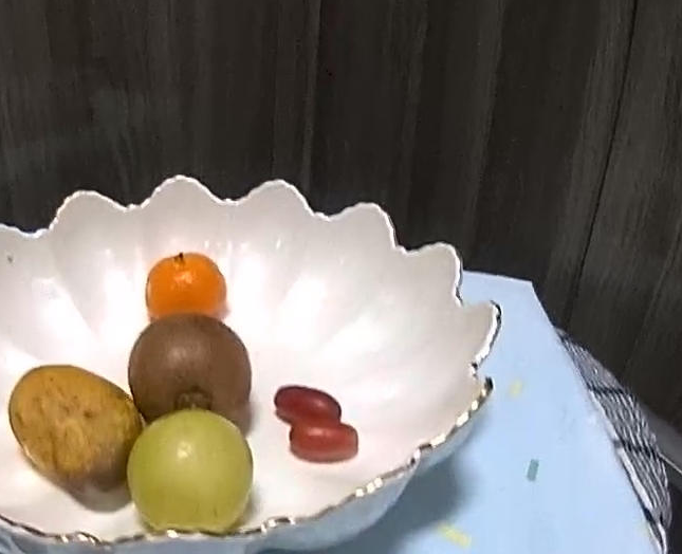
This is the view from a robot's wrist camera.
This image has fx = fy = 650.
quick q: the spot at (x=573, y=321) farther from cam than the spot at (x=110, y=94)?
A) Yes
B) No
B)
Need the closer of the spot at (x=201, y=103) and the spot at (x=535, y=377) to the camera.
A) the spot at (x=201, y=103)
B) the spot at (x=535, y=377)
B)
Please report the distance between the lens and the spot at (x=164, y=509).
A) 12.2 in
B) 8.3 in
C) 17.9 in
B)
